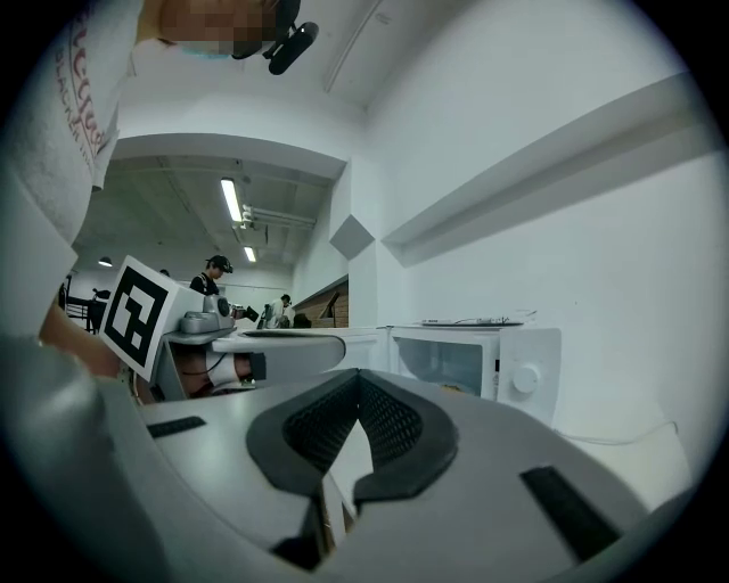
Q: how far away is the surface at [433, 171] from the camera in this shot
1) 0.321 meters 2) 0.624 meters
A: 2
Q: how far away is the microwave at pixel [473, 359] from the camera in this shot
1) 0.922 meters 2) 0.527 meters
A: 2
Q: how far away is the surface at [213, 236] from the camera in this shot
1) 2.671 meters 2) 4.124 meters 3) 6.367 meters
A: 2
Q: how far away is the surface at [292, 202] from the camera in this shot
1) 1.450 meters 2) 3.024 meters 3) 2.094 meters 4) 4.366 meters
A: 2
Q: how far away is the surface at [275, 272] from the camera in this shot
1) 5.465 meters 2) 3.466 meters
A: 1
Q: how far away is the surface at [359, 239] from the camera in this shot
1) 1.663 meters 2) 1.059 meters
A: 2
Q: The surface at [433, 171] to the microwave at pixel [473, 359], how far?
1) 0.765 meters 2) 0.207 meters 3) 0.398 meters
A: 1
